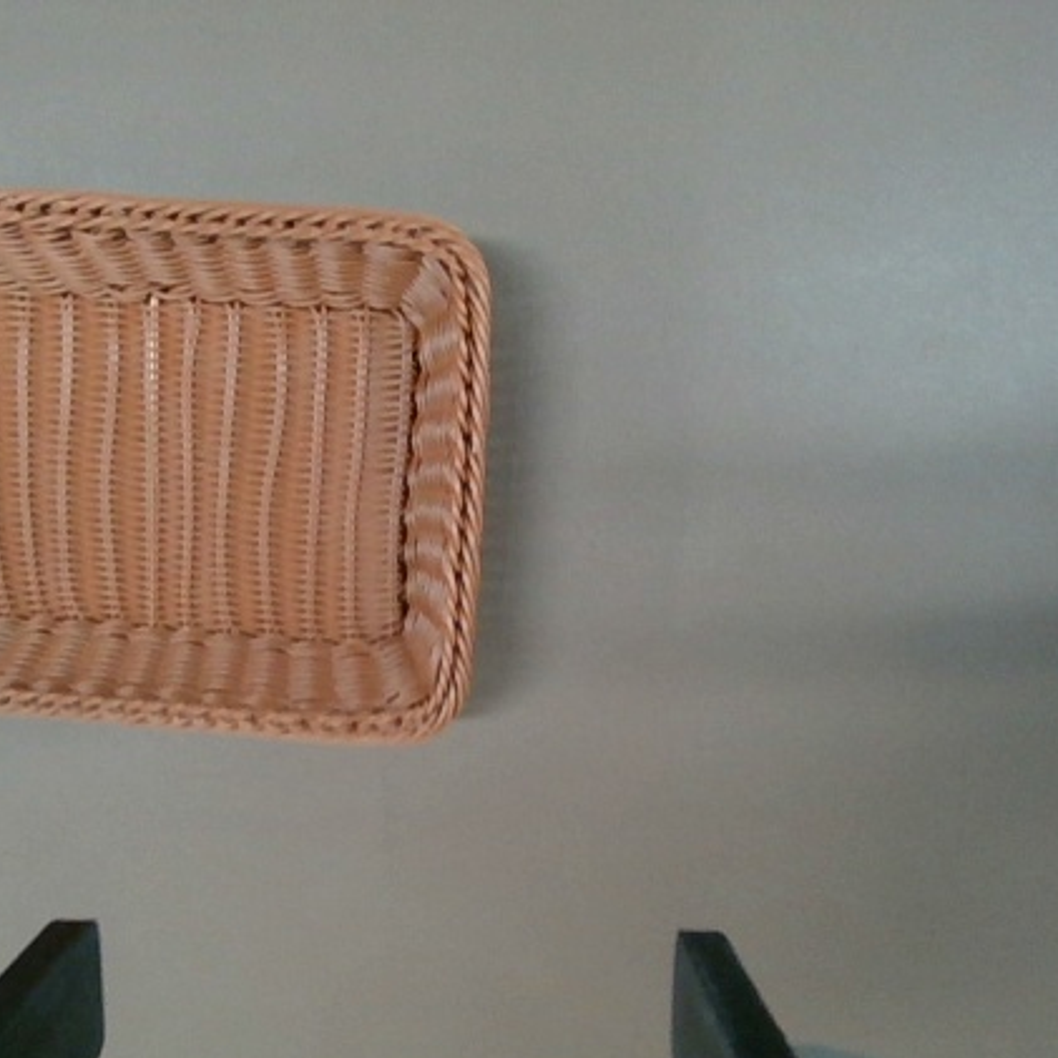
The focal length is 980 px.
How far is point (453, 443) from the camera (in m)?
0.450
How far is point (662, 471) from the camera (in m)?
0.508
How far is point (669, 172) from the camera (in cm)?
47.8
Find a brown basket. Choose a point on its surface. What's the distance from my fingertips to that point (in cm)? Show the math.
Where the fingertips would meet: pixel (389, 982), depth ≈ 16.4 cm
Brown basket: pixel (121, 458), depth ≈ 51.0 cm
Ahead = object depth - fingertip depth = 51.0 - 16.4 = 34.6 cm
Right of the fingertips ≈ -16.2 cm
Down from the fingertips ≈ -14.4 cm
Straight-line distance = √(ahead² + right² + down²) = √(34.6² + (-16.2)² + (-14.4)²) = 40.8 cm
